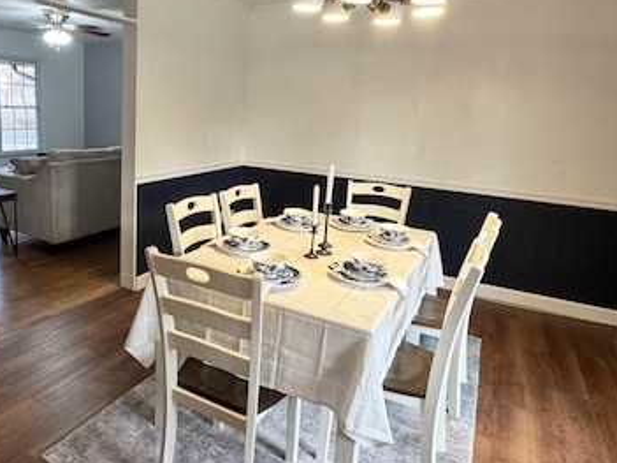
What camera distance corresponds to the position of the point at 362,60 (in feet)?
13.4

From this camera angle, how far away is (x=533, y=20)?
11.8 feet

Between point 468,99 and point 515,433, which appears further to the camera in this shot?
point 468,99

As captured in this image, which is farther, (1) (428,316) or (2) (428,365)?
(1) (428,316)

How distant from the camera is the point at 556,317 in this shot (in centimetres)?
388

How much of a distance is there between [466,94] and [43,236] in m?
3.87

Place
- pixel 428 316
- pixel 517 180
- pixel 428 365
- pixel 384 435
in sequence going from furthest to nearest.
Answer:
pixel 517 180
pixel 428 316
pixel 428 365
pixel 384 435

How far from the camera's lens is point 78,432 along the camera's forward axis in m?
2.00

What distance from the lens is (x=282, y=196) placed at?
465 centimetres

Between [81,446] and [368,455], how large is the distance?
124 centimetres

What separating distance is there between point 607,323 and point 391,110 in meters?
2.22

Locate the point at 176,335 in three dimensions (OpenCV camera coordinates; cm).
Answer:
(-47, 35, 158)

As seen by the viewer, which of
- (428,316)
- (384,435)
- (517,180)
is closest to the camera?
(384,435)

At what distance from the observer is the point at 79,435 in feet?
6.49

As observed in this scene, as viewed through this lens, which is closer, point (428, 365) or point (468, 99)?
point (428, 365)

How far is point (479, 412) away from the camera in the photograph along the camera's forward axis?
2.61 metres

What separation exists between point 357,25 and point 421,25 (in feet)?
1.72

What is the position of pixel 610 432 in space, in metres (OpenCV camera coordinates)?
(1.39, 0.92, 2.59)

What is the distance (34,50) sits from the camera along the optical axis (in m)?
6.44

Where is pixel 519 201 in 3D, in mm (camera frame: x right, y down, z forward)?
(1566, -264, 3894)

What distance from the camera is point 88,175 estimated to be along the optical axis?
404 centimetres

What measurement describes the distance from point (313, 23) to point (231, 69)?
87 centimetres

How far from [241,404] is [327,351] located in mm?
365
